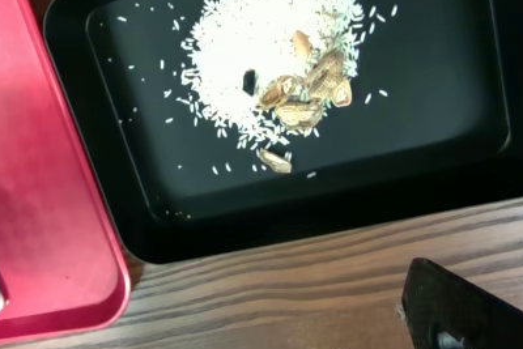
Quick one: is the black tray at x=460, y=143 leftward of the tool tip?
=> No
Give the along-axis distance from the fingertip plane to the black tray at x=460, y=143. (in millimetres)
=> 170 mm
